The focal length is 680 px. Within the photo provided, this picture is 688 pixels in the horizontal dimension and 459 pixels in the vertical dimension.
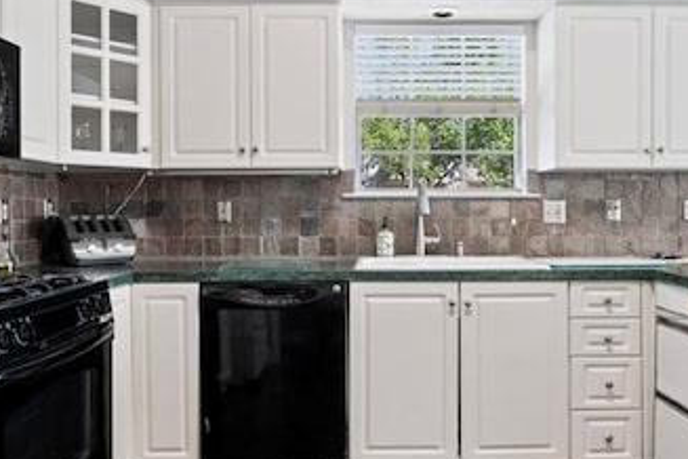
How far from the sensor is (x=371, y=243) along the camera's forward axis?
11.5 ft

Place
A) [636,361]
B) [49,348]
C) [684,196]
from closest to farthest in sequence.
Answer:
[49,348]
[636,361]
[684,196]

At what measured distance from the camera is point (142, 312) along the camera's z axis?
9.55ft

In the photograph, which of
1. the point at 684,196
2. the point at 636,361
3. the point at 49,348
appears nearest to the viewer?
the point at 49,348

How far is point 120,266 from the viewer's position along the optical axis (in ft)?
10.2

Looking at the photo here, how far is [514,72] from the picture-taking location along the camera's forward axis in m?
3.58

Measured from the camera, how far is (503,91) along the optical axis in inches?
141

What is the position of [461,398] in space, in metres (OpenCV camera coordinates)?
(0.51, 0.72, 2.88)

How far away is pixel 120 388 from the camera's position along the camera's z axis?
2833 millimetres

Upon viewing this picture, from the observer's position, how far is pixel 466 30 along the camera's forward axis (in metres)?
3.57

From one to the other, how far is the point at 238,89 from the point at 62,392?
1.59m

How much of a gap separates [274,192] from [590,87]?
163cm

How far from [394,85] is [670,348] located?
6.19ft

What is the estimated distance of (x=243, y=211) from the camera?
11.5 ft

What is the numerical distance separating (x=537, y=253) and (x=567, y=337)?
684mm

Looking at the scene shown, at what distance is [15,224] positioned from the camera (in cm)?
308

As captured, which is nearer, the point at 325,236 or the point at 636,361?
the point at 636,361

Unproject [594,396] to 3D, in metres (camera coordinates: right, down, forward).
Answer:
(1.08, 0.71, 2.87)

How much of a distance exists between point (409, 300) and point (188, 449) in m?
1.13

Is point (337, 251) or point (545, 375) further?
point (337, 251)

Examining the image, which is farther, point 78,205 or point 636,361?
point 78,205

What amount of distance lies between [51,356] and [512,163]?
2470 millimetres

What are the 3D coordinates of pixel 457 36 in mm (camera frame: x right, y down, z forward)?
(616, -1036, 3588)
